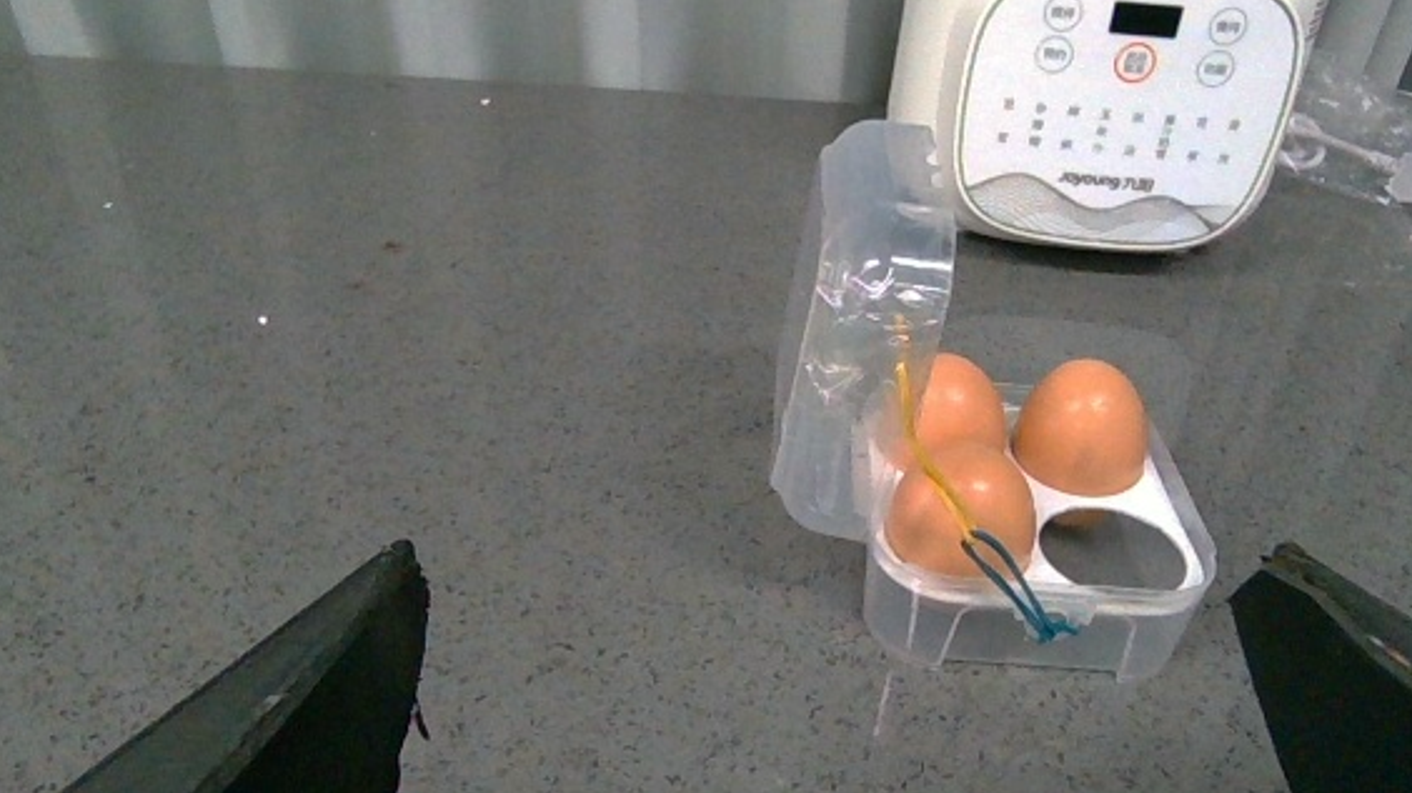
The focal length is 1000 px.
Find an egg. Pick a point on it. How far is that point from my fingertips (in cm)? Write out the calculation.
Where the fingertips would meet: pixel (830, 580), depth ~ 10.2 cm
Egg: pixel (1080, 441), depth ~ 31.0 cm
Forward = object depth - fingertip depth = 31.0 - 10.2 = 20.8 cm
Right of the fingertips ~ 9.6 cm
Down from the fingertips ~ 0.1 cm
Straight-line distance = sqrt(forward**2 + right**2 + down**2) = sqrt(20.8**2 + 9.6**2 + 0.1**2) = 22.9 cm
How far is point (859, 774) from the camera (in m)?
0.264
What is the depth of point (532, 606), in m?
0.309
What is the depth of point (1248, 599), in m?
0.100
